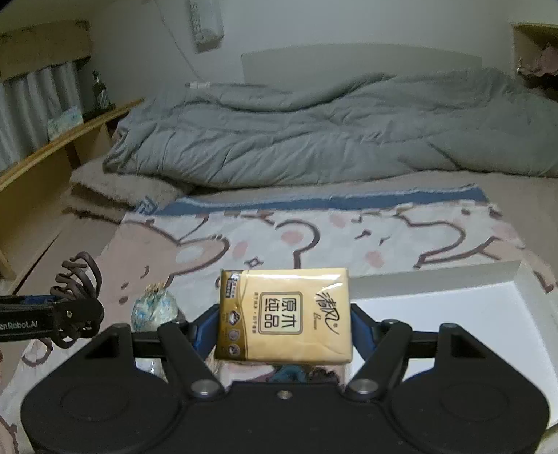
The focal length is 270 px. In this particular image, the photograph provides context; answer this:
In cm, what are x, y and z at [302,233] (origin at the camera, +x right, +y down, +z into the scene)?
(4.8, 1.2, 54.9)

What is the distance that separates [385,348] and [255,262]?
17.27 inches

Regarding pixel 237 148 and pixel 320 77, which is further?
pixel 320 77

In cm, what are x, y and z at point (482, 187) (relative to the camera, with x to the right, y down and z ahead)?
(56.4, -12.0, 59.5)

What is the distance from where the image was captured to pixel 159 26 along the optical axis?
97.2 cm

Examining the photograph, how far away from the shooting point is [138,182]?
0.754 m

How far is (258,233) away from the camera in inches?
22.33

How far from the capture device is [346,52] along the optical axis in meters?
0.990

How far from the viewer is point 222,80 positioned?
3.763 feet

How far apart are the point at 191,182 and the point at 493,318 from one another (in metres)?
0.838

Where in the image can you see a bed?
(528,200)

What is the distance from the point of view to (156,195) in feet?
2.511

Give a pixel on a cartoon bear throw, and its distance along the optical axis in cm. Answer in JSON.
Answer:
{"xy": [317, 240], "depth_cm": 52.4}

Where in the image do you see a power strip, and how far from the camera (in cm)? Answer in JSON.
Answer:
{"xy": [205, 18], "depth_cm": 89.2}

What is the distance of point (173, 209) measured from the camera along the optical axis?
2.246 ft

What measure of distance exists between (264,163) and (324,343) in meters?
0.698

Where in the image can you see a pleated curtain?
[29,110]

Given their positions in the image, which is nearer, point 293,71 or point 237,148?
point 237,148

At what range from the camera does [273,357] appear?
0.110m

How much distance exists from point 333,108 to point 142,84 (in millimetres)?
1018

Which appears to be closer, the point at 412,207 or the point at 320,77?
the point at 412,207
